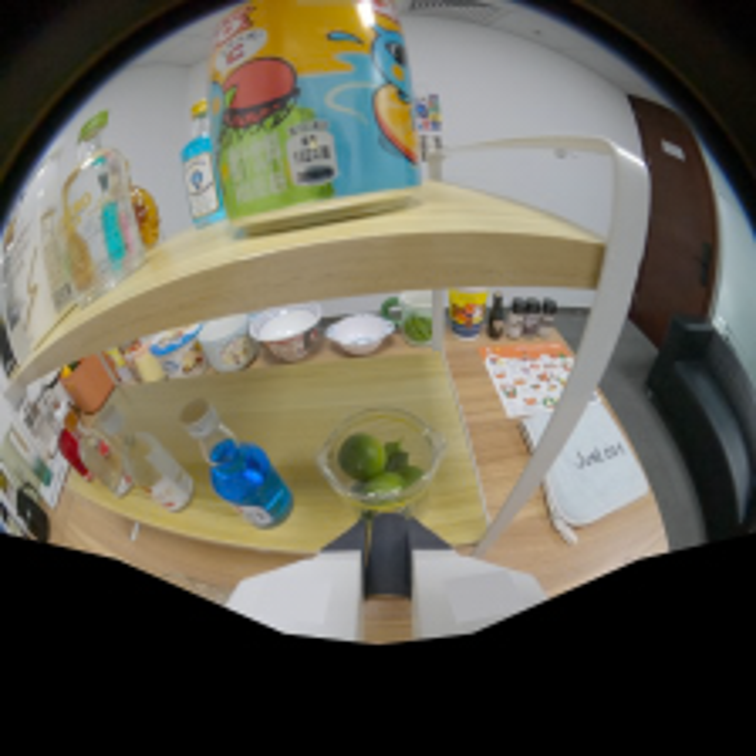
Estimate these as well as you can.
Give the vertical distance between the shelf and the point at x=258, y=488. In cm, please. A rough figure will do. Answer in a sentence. Its height is 5 centimetres.
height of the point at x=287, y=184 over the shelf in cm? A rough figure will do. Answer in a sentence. Its height is 18 centimetres.
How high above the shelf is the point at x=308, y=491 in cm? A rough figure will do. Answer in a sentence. Its height is 0 centimetres.
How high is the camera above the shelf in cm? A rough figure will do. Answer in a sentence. The camera is at 18 centimetres.
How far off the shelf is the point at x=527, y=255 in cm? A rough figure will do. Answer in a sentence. Its height is 17 centimetres.
